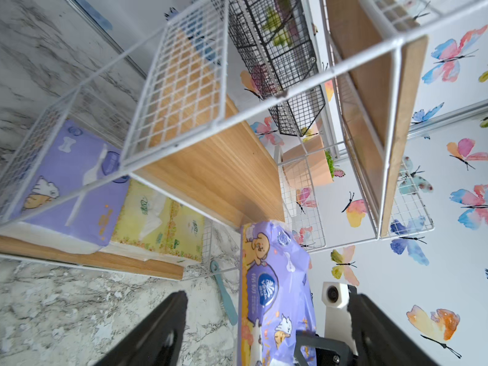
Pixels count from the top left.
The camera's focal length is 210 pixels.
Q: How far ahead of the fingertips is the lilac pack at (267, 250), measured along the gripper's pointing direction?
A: 0.08 metres.
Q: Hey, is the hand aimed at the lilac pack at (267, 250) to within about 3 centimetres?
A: Nope.
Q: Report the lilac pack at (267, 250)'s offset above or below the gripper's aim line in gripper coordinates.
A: 0.05 metres down.
